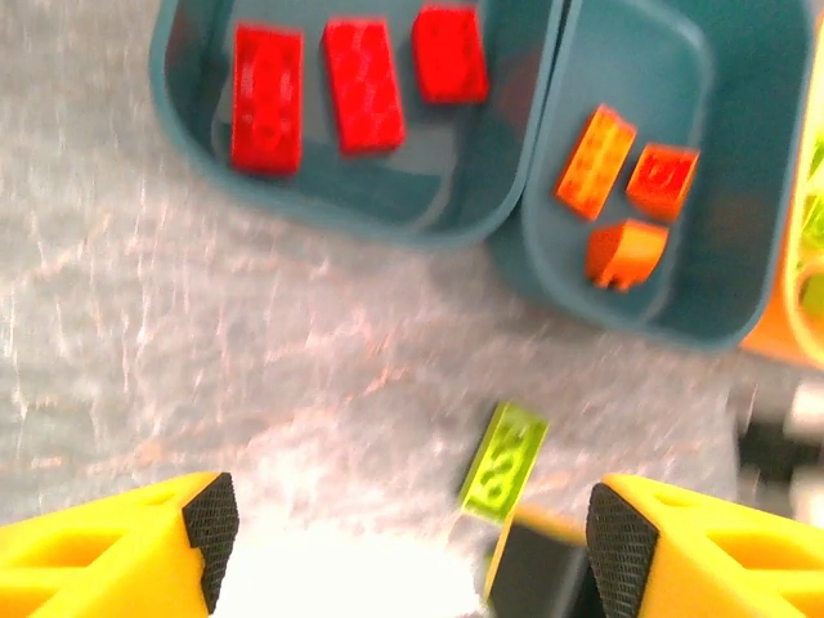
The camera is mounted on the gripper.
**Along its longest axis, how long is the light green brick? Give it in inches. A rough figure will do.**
3 inches.

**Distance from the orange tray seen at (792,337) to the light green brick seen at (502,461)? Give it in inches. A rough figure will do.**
7 inches.

